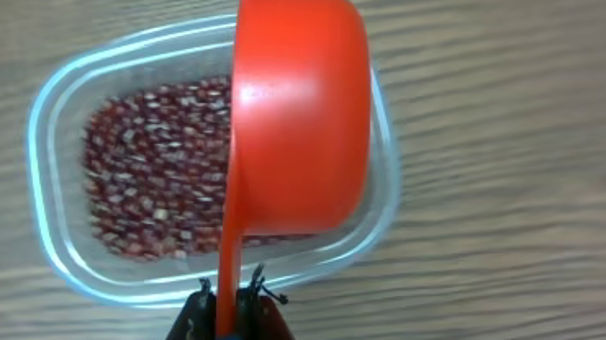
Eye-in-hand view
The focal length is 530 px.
How far is pixel 416,331 from me, looking through this camera?
1. 18.0 centimeters
2. 30.4 centimeters
Answer: 2.
How far is pixel 346,100 from me, looking through this camera?
1. 10.8 centimeters
2. 6.6 centimeters
Answer: 1.
Compute the depth of pixel 108,226 in camera coordinates.
1. 11.7 centimeters
2. 25.6 centimeters
3. 55.9 centimeters
Answer: 2.
Checking: how far is pixel 151,339 from my camera right now?
1. 29.4 centimeters
2. 9.8 centimeters
3. 16.9 centimeters
Answer: 1.
How far does pixel 416,331 sit from pixel 346,100?
1. 22.7 centimeters
2. 36.5 centimeters
3. 14.1 centimeters
Answer: 1.
For this image, determine the depth of pixel 17,17.
1. 13.7 centimeters
2. 29.3 centimeters
Answer: 2.
Calculate the distance from pixel 17,17 to pixel 511,252.
1. 13.6 centimeters
2. 47.6 centimeters
3. 31.4 centimeters
4. 20.7 centimeters
Answer: 3.
How far is pixel 511,252 from where the picture was taken?
1. 20.8 centimeters
2. 31.0 centimeters
3. 46.0 centimeters
Answer: 2.
